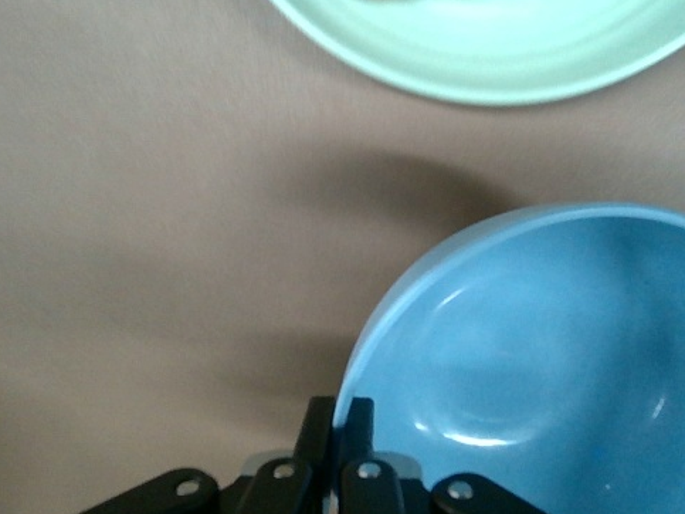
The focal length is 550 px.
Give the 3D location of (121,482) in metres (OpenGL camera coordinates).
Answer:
(-0.099, -0.101, -0.255)

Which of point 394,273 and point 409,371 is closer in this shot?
point 409,371

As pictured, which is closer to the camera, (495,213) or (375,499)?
(375,499)

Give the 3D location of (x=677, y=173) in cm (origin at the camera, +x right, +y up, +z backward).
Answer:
(12.7, 3.1, -19.9)

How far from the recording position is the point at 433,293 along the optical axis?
7.03 inches

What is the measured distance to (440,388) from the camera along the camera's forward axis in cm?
19.2

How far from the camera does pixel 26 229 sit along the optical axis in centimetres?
22.6

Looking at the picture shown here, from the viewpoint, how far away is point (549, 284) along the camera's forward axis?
175 mm

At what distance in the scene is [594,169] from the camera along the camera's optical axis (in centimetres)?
20.2

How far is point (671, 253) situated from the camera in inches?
5.84

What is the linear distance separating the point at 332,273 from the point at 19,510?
0.186 m

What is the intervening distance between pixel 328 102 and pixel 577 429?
147 millimetres

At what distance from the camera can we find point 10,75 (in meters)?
0.210

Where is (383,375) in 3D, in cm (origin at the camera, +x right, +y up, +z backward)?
(1.4, -3.9, -18.2)

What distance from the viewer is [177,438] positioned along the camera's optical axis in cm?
24.6

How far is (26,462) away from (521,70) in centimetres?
26.5

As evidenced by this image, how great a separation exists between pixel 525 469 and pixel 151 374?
155 mm

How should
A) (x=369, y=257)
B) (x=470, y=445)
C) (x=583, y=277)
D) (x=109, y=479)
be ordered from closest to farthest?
1. (x=583, y=277)
2. (x=470, y=445)
3. (x=369, y=257)
4. (x=109, y=479)

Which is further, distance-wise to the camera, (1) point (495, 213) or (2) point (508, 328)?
(1) point (495, 213)

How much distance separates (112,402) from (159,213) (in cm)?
8.8

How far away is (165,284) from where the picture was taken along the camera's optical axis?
228mm

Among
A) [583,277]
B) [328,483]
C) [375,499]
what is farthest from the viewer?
[583,277]
